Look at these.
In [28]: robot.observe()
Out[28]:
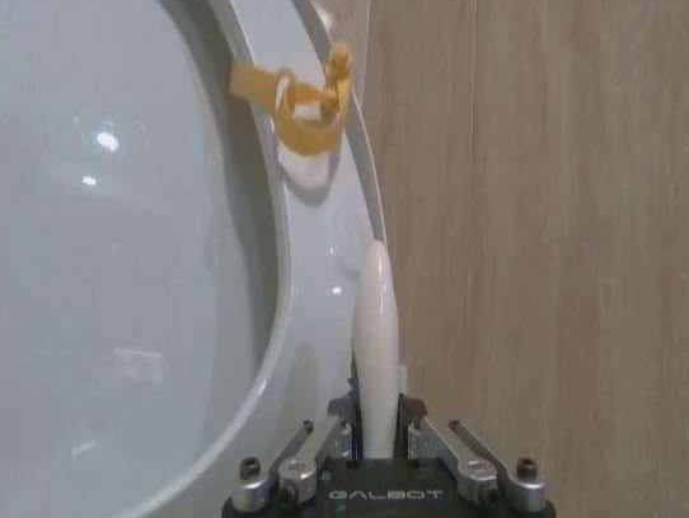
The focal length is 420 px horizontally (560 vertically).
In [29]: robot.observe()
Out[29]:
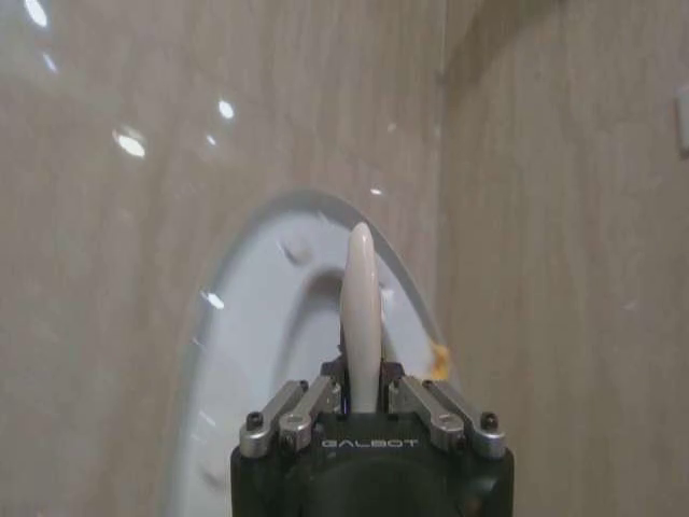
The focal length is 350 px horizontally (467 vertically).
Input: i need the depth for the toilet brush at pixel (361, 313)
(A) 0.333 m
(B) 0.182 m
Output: B
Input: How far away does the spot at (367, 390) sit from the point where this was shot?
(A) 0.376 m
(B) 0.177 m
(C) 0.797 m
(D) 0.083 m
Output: B
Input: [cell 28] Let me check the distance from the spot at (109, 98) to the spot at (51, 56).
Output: 0.034 m
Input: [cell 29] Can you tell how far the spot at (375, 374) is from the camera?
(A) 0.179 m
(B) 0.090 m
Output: A
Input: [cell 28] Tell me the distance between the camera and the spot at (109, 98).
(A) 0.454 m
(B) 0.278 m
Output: B
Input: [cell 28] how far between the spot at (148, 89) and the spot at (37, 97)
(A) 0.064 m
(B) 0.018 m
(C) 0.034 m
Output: A
